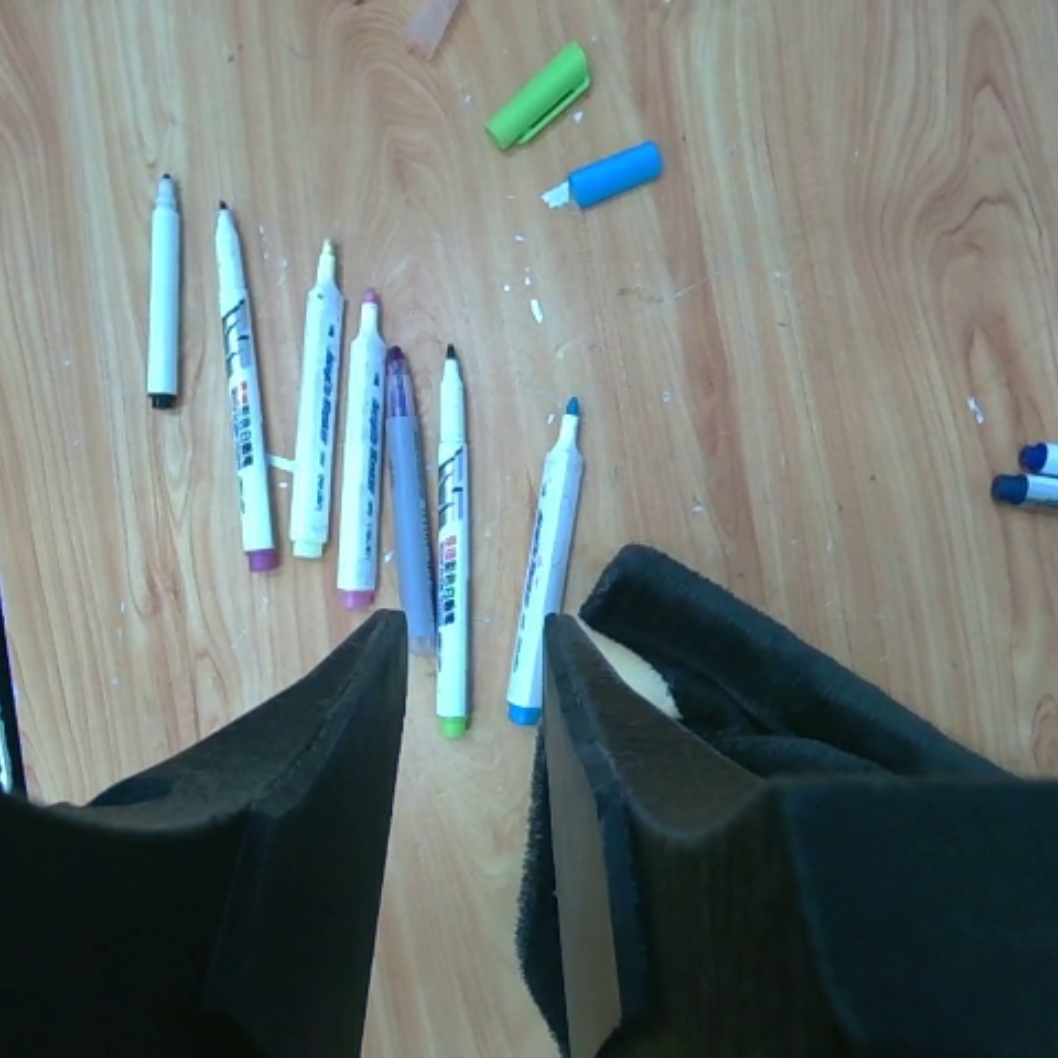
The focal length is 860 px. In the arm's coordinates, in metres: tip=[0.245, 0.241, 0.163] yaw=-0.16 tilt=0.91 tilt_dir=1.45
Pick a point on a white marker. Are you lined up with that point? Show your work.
White marker: pixel (552, 538)
Spot straight below the gripper: (514, 598)
Gap right in the picture ≈ 0.013 m
Gap up in the picture ≈ 0.020 m
Picture right, in the arm's axes = (cos(yaw), sin(yaw)) = (cos(-0.16), sin(-0.16)) = (0.987, -0.159)
Picture up, in the arm's axes = (-sin(yaw), cos(yaw)) = (0.159, 0.987)
Move = gap right * picture right + gap up * picture up = 0.013 * (0.987, -0.159) + 0.020 * (0.159, 0.987) = (0.016, 0.018) m
Goal = tip + move = (0.245, 0.241) + (0.016, 0.018) = (0.261, 0.259) m
Length of the move = sqrt(0.016^2 + 0.018^2) = 0.024 m
Lined up (within 0.02 m)? 0.024 >= 0.02, so no
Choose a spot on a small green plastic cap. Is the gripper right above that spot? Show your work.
Small green plastic cap: pixel (563, 82)
Spot straight below the gripper: (514, 598)
Gap right in the picture ≈ 0.017 m
Gap up in the picture ≈ 0.176 m
Picture right, in the arm's axes = (cos(yaw), sin(yaw)) = (cos(-0.16), sin(-0.16)) = (0.987, -0.159)
Picture up, in the arm's axes = (-sin(yaw), cos(yaw)) = (0.159, 0.987)
Move = gap right * picture right + gap up * picture up = 0.017 * (0.987, -0.159) + 0.176 * (0.159, 0.987) = (0.045, 0.171) m
Goal = tip + move = (0.245, 0.241) + (0.045, 0.171) = (0.290, 0.412) m
Length of the move = sqrt(0.045^2 + 0.171^2) = 0.177 m
Lined up (within 0.02 m)? 0.177 >= 0.02, so no
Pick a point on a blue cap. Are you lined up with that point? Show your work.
Blue cap: pixel (607, 177)
Spot straight below the gripper: (514, 598)
Gap right in the picture ≈ 0.032 m
Gap up in the picture ≈ 0.143 m
Picture right, in the arm's axes = (cos(yaw), sin(yaw)) = (cos(-0.16), sin(-0.16)) = (0.987, -0.159)
Picture up, in the arm's axes = (-sin(yaw), cos(yaw)) = (0.159, 0.987)
Move = gap right * picture right + gap up * picture up = 0.032 * (0.987, -0.159) + 0.143 * (0.159, 0.987) = (0.054, 0.136) m
Goal = tip + move = (0.245, 0.241) + (0.054, 0.136) = (0.299, 0.377) m
Length of the move = sqrt(0.054^2 + 0.136^2) = 0.146 m
Lined up (within 0.02 m)? 0.146 >= 0.02, so no
